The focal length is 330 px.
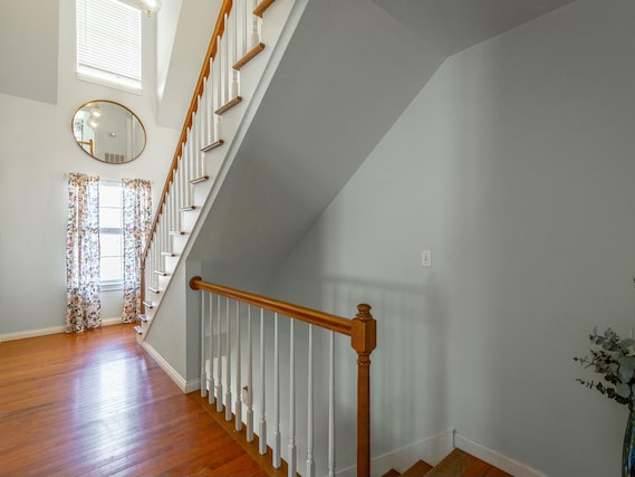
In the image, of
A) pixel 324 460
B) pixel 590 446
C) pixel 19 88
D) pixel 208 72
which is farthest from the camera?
pixel 19 88

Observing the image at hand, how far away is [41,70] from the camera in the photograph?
365 centimetres

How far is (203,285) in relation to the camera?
2.44 m

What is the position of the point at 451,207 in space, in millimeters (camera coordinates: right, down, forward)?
(789, -184, 1923)

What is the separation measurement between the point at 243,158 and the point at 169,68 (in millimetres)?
3414

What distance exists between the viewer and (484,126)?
5.89 ft

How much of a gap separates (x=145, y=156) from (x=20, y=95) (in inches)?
53.8

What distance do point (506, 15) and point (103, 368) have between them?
3854mm

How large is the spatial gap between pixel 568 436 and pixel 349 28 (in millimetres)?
2148

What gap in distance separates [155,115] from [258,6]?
3.79m

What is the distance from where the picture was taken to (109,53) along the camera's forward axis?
14.4 ft

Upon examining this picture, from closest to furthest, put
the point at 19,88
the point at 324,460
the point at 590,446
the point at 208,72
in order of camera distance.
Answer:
the point at 590,446 → the point at 208,72 → the point at 324,460 → the point at 19,88

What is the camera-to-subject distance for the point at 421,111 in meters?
2.06

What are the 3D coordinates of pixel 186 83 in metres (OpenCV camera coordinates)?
(-1.80, -2.14, 4.56)

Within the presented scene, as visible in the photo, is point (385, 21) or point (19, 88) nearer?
point (385, 21)

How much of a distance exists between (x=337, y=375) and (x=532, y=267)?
172 centimetres

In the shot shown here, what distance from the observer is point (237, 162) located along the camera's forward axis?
1961 mm

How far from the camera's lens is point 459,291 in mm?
1888

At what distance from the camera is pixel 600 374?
146 cm

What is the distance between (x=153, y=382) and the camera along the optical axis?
266cm

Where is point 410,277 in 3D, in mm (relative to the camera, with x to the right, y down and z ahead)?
(605, 254, 2135)

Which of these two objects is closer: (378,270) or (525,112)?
(525,112)
